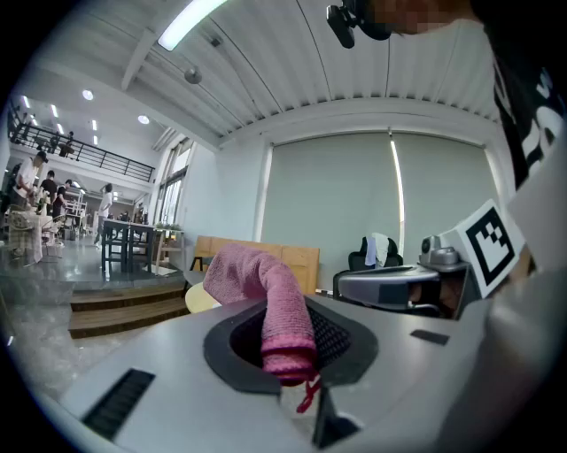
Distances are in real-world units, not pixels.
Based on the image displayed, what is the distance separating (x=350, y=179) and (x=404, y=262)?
112.0 cm

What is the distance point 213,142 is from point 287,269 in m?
2.889

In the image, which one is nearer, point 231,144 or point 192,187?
point 231,144

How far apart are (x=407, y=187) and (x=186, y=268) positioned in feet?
11.433

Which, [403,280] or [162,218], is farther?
[162,218]

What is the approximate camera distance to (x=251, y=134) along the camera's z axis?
6.270 ft

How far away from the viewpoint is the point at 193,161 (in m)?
2.738

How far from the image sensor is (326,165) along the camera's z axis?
61.68 inches

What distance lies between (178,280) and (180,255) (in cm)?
58.7

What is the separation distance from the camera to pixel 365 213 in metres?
1.344

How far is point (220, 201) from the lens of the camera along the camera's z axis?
2048 millimetres

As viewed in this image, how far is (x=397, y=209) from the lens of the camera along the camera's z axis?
1203mm

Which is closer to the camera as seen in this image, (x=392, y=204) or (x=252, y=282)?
(x=252, y=282)

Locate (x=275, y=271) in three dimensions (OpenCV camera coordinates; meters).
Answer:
(-0.008, 0.035, 0.100)

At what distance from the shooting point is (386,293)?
94 millimetres

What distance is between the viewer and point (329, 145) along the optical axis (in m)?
1.576

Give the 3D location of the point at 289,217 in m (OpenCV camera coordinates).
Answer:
(0.045, -0.120, 1.692)

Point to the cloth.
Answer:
[267,287]
